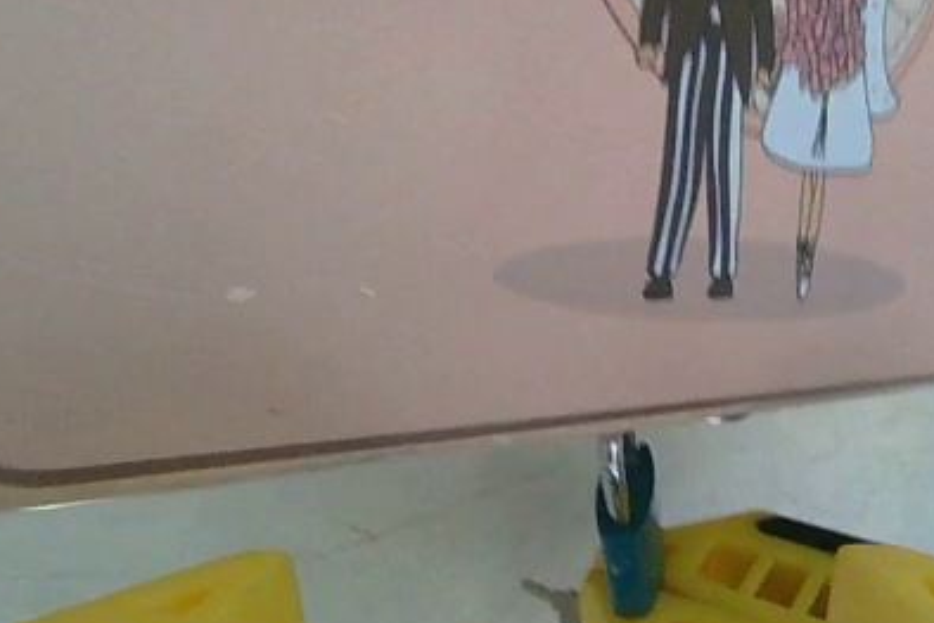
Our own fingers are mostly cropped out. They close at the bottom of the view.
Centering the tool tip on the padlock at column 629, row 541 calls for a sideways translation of 1.4 centimeters right.
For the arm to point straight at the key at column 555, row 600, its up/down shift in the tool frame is 12.1 centimeters down.
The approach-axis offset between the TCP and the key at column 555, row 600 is 11.2 centimeters.
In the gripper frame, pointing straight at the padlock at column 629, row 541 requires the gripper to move down.
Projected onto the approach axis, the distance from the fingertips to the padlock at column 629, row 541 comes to 7.2 centimeters.
